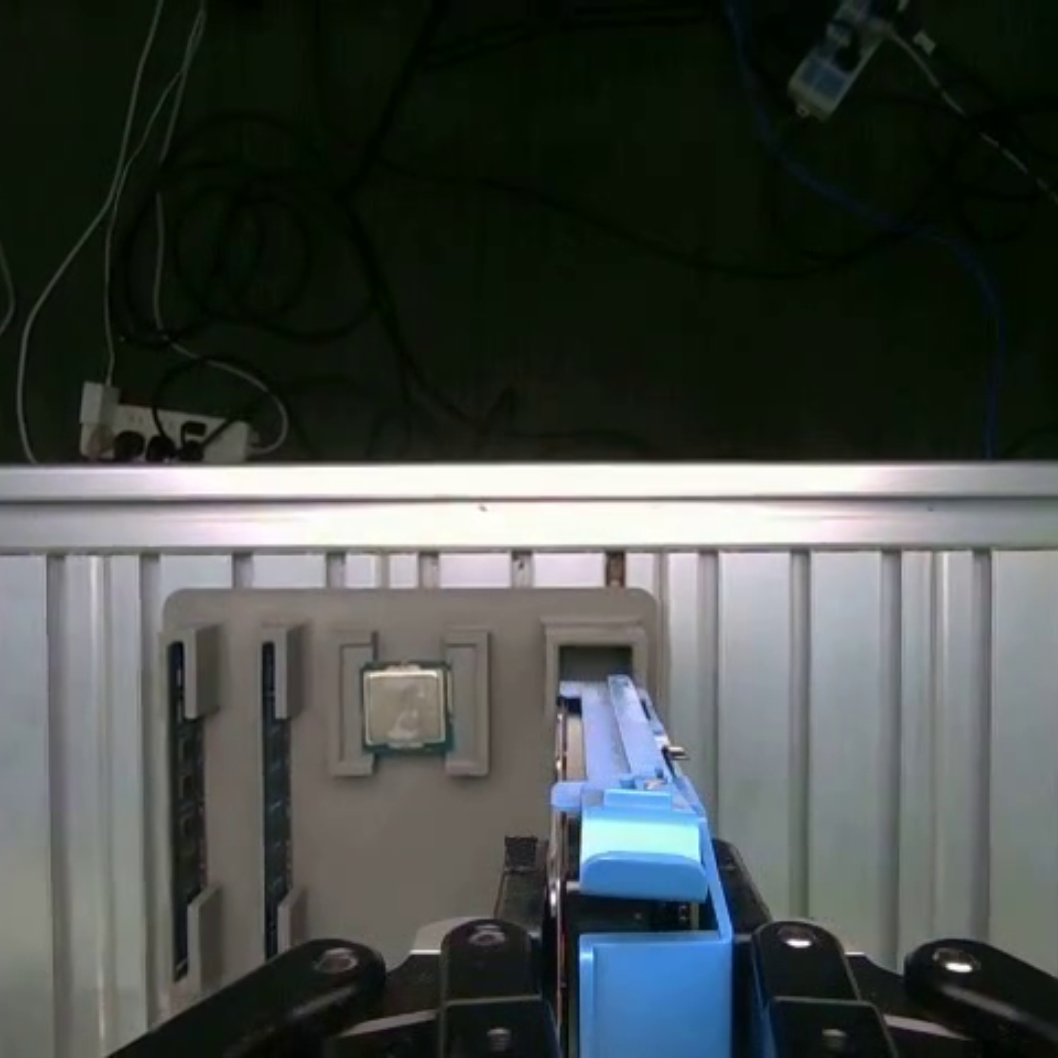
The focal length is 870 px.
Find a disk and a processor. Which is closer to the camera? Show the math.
Disk: pixel (644, 871), depth ~ 12.6 cm
Processor: pixel (404, 708), depth ~ 35.4 cm
Depths: 12.6 < 35.4
Closer: disk
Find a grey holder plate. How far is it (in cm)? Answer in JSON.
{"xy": [309, 880], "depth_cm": 36.6}
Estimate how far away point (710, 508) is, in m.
0.376
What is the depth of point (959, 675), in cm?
37.9
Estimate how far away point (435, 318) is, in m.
1.204
